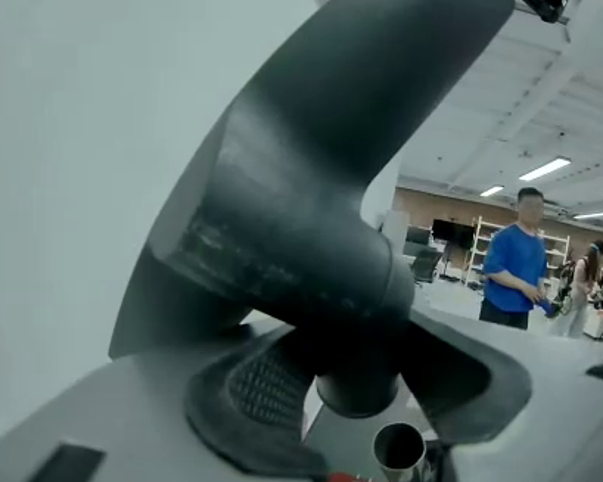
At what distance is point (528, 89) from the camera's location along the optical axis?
106.4cm

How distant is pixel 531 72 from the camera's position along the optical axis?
887 mm

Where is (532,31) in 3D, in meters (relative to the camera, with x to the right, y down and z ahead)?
(1.359, -1.287, 0.504)

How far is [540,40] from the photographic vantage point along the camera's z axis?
0.509 metres

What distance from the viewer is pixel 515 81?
1.083 metres

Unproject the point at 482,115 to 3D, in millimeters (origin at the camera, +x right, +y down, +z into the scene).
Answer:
(2121, -1482, 1809)

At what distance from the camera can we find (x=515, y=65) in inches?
36.63

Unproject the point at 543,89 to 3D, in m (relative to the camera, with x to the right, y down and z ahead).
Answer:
(1.958, -1.234, 0.870)

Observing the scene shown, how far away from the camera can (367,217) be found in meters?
0.877

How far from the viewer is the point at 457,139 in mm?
2572

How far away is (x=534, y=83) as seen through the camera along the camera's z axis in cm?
96.0

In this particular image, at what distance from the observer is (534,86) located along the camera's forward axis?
0.979m
